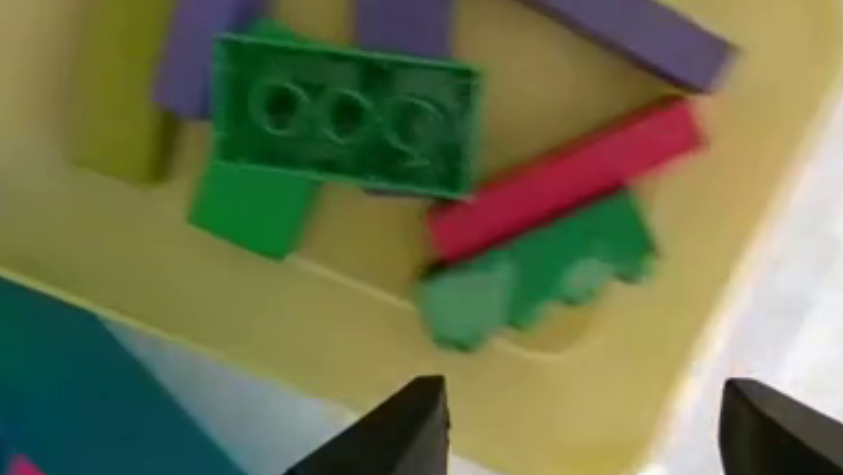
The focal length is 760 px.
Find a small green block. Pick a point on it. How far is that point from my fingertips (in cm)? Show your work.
Where the fingertips would meet: pixel (584, 429), depth ≈ 10.9 cm
Small green block: pixel (334, 112), depth ≈ 19.1 cm
Ahead = object depth − fingertip depth = 19.1 − 10.9 = 8.2 cm
Right of the fingertips ≈ -5.5 cm
Down from the fingertips ≈ -6.6 cm
Straight-line distance = √(ahead² + right² + down²) = √(8.2² + (-5.5)² + (-6.6)²) = 11.9 cm
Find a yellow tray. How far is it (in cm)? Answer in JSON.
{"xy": [334, 346], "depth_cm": 19.9}
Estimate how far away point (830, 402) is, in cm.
24.3
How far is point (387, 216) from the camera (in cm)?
23.3
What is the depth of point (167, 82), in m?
0.199
